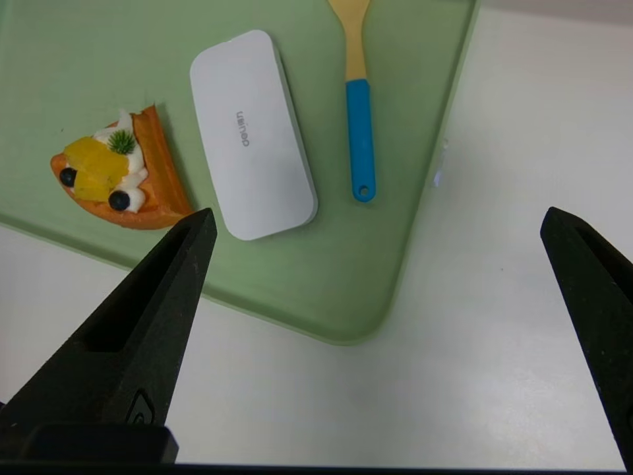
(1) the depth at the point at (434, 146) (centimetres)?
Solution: The depth is 27 centimetres.
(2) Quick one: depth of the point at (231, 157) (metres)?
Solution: Depth: 0.27 metres.
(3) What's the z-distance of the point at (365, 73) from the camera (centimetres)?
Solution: About 27 centimetres.
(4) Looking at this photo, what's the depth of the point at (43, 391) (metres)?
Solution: 0.07 metres, roughly.
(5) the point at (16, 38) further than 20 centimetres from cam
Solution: Yes.
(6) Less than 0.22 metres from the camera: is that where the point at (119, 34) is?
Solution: No.
